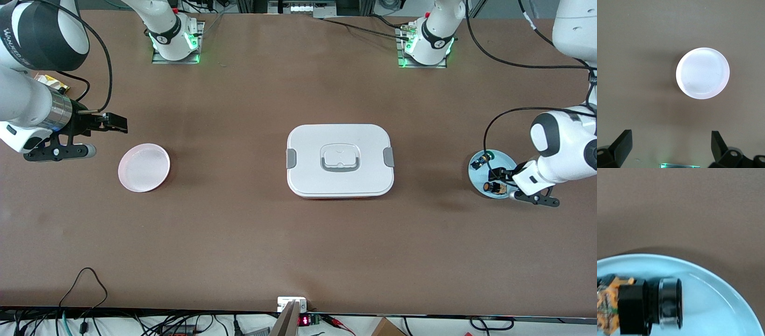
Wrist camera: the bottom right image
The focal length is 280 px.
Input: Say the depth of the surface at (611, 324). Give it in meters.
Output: approximately 0.189 meters
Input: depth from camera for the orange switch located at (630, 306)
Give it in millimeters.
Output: approximately 184 millimeters
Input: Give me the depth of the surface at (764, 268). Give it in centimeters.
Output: approximately 21.8 centimeters
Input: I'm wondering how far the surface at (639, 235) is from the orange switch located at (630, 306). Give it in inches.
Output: approximately 2.1 inches
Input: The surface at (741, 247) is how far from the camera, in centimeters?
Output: approximately 21.3 centimeters
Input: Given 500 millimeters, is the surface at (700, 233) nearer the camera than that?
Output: yes
